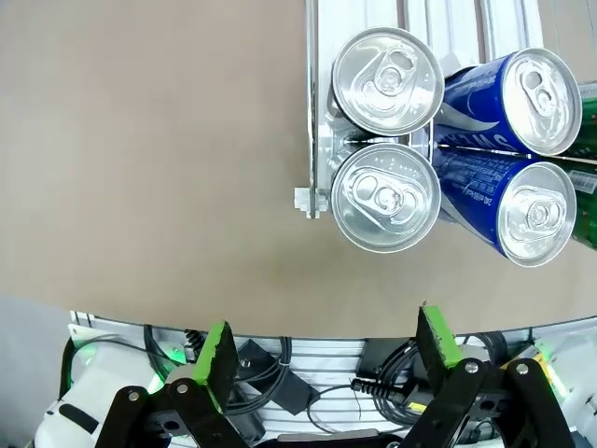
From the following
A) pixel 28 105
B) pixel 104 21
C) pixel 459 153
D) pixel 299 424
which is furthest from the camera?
pixel 299 424

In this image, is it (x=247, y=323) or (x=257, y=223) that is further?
(x=247, y=323)

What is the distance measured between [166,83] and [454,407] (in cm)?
30.1

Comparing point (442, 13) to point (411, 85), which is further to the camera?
point (442, 13)

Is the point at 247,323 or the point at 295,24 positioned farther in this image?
the point at 247,323

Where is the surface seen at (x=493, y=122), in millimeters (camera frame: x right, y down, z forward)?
(93, -50, 137)

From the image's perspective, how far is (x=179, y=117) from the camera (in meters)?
0.27

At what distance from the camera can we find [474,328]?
305mm

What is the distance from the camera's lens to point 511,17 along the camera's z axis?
220 millimetres

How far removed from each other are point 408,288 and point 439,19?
0.793ft

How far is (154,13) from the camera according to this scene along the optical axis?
0.809ft

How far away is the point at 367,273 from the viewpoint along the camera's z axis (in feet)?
0.97

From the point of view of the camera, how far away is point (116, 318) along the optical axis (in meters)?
0.33

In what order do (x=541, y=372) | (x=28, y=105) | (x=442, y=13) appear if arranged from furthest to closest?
(x=28, y=105)
(x=442, y=13)
(x=541, y=372)

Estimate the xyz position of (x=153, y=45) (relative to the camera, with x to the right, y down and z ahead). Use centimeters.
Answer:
(-13.0, -16.3, 25.5)

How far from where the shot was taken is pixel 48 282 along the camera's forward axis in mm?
325

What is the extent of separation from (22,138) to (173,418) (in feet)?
1.21

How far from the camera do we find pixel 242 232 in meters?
0.29

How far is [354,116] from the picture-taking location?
145 millimetres

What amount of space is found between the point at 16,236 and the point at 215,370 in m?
0.38

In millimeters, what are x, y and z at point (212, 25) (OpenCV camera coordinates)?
(-73, -172, 248)

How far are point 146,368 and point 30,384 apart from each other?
1.96 meters

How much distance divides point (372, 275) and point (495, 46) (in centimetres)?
23.6
